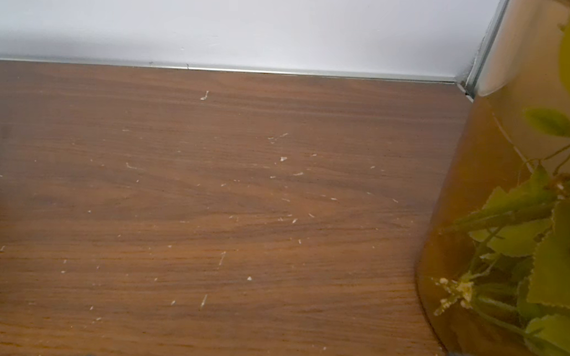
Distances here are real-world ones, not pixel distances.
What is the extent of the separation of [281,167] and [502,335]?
0.634 feet

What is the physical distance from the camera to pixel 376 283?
0.817 ft

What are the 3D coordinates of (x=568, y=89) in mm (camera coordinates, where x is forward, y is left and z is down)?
(138, -96, -29)

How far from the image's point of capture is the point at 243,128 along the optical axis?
1.208 feet

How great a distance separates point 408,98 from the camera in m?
0.45

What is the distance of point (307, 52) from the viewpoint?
0.46m

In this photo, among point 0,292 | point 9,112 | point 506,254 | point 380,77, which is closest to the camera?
point 506,254

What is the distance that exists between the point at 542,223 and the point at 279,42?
1.162 ft

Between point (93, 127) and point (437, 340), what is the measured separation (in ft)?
1.05

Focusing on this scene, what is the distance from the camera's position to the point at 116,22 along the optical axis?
418 mm

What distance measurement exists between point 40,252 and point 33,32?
31.6 cm

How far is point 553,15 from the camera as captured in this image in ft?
0.46

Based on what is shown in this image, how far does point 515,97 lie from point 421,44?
1.089 feet

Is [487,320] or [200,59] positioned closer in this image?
[487,320]

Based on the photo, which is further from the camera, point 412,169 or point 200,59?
point 200,59

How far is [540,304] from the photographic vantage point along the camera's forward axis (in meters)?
0.16

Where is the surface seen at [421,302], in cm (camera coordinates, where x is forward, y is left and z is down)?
(23.8, -8.2, 7.0)

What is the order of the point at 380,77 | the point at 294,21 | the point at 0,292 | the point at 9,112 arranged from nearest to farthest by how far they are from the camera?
1. the point at 0,292
2. the point at 9,112
3. the point at 294,21
4. the point at 380,77

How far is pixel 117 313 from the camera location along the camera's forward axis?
0.21 m

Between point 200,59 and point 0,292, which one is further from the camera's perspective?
point 200,59

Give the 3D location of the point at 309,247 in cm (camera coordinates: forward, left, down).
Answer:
(26.5, -1.6, 4.5)

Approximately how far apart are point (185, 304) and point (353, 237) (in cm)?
12.7

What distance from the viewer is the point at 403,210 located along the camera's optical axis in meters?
0.31
